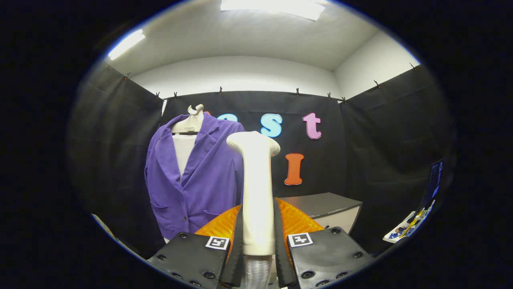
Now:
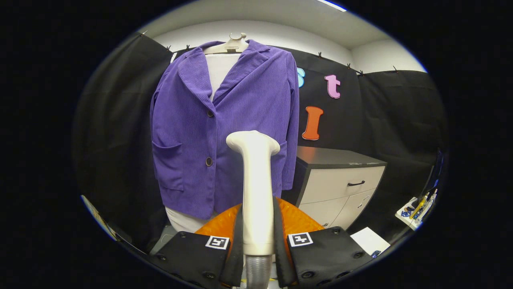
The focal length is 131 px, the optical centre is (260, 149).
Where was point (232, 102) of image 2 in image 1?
[192, 184]
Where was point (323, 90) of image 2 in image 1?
[302, 133]
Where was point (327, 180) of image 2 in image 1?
hidden
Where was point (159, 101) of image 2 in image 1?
[149, 175]
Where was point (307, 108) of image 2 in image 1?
[286, 156]
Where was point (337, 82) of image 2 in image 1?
[317, 120]
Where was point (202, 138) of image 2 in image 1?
[179, 206]
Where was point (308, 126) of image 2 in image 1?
[289, 172]
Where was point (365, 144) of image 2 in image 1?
[353, 177]
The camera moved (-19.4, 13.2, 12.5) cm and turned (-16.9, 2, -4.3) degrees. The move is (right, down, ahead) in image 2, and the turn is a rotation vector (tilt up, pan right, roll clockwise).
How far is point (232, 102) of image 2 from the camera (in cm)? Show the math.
Match in image 1: (192, 184)
Lens distortion: too large to triangulate
Depth by eye ≈ 30.1 cm
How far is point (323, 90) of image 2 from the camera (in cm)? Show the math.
Match in image 1: (302, 133)
Lens distortion: too large to triangulate
Depth by eye ≈ 98.0 cm
